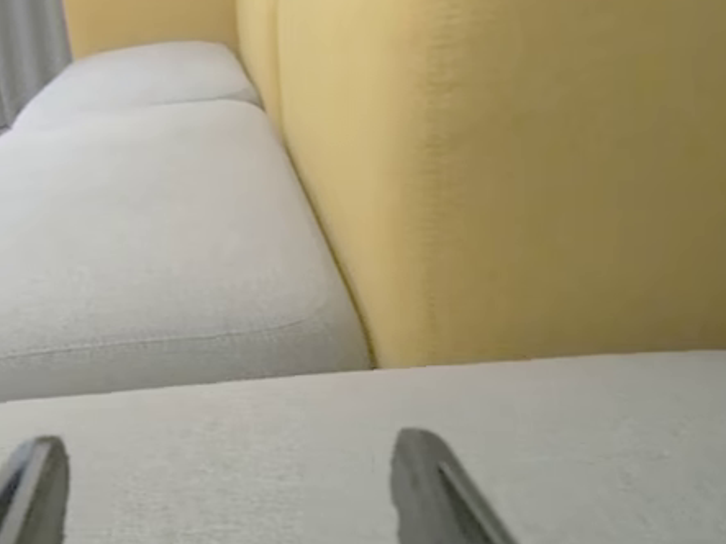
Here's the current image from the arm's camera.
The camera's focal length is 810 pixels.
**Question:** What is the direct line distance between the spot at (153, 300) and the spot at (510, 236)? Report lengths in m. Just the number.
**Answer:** 0.302

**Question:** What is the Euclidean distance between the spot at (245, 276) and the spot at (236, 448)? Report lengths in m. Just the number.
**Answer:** 0.343

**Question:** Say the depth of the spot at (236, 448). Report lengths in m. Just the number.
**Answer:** 0.419

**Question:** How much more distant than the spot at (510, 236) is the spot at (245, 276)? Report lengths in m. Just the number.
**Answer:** 0.119

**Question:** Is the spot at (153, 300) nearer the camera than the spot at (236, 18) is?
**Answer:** Yes

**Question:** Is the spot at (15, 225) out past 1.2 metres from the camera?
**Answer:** No

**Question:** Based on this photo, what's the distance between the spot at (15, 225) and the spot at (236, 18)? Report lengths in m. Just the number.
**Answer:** 2.138

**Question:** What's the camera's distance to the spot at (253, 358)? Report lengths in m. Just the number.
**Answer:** 0.676

